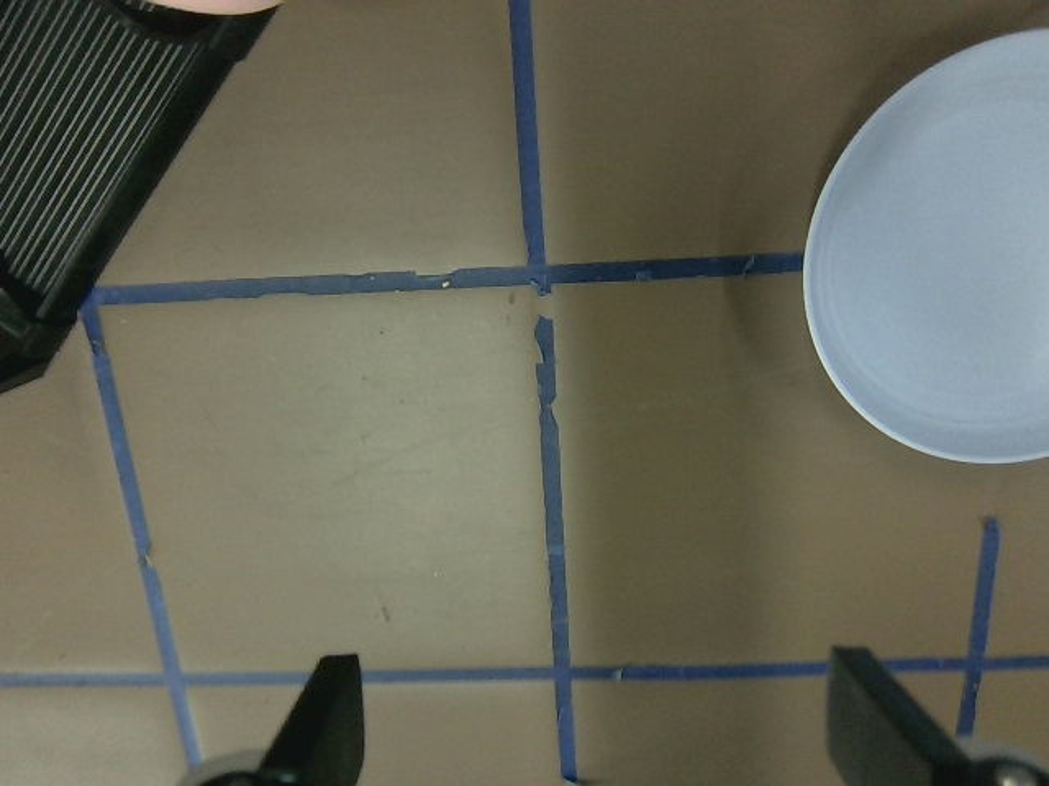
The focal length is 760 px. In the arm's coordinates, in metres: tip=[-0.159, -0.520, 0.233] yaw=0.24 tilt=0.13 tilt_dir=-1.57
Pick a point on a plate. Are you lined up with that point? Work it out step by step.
Plate: pixel (926, 249)
Where the gripper would land: (568, 392)
Error right in the image ≈ 0.176 m
Error up in the image ≈ 0.071 m
Image right, in the arm's axes = (cos(yaw), sin(yaw)) = (cos(0.24), sin(0.24)) = (0.971, 0.238)
Image up, in the arm's axes = (-sin(yaw), cos(yaw)) = (-0.238, 0.971)
Move = error right × image right + error up × image up = 0.176 × (0.971, 0.238) + 0.071 × (-0.238, 0.971) = (0.154, 0.111) m
Goal = tip + move = (-0.159, -0.520) + (0.154, 0.111) = (-0.005, -0.409) m
Distance to move = √(0.154² + 0.111²) = 0.190 m
Lined up (within 0.02 m)? 0.190 ≥ 0.02, so no
